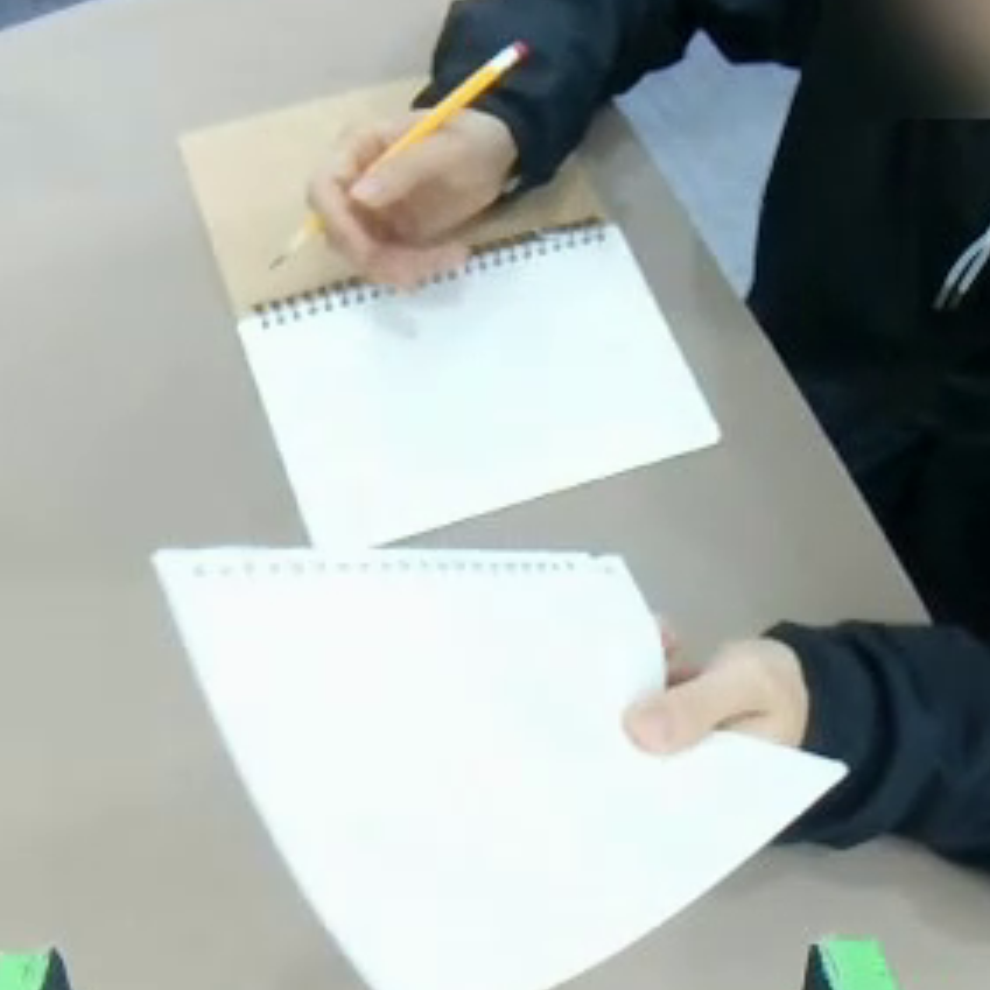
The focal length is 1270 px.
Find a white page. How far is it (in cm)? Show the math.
Location: (515, 383)
Edges: (276, 440), (661, 324)
Apparent size = sqrt((661 - 276)**2 + (440 - 324)**2) = 402 px
Actual size ~ 20.5 cm
Depth = focal length * actual size / apparent size = 1270 * 20.5 / 402 = 64.8 cm
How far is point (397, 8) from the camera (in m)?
0.698
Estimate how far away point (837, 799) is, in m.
0.492
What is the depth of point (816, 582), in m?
0.601
